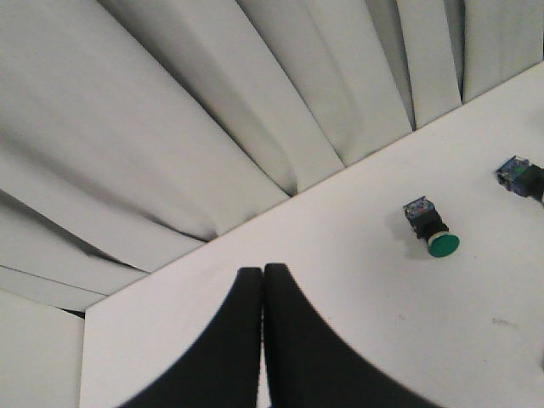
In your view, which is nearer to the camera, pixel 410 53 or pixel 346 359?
pixel 346 359

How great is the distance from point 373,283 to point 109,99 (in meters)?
0.390

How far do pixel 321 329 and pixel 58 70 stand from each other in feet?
1.321

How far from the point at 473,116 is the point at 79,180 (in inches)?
21.72

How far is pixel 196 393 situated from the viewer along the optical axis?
0.189 feet

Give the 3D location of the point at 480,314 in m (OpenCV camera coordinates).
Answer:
(0.235, 0.145, 0.474)

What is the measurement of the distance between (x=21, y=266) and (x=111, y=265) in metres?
0.125

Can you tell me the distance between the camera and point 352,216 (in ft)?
2.024

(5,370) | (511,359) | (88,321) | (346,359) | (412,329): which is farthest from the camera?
(88,321)

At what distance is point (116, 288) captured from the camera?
2.454 feet

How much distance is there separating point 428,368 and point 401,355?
0.105 ft

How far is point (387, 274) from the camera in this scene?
1.799ft

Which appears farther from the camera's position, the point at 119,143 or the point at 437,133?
the point at 437,133

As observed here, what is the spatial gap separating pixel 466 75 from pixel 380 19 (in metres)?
0.184

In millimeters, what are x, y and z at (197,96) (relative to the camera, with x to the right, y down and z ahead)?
(-89, -105, 494)

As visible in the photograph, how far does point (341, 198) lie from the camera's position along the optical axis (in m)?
0.642

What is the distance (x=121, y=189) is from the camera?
553 millimetres

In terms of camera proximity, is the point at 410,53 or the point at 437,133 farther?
the point at 437,133

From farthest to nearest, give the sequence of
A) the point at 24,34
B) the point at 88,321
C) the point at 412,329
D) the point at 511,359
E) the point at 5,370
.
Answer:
the point at 88,321
the point at 5,370
the point at 412,329
the point at 511,359
the point at 24,34

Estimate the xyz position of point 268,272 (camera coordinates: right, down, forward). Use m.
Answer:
(-0.001, 0.023, 0.109)

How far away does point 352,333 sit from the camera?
52.9 centimetres

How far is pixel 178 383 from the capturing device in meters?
0.060

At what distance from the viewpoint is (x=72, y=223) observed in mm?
567
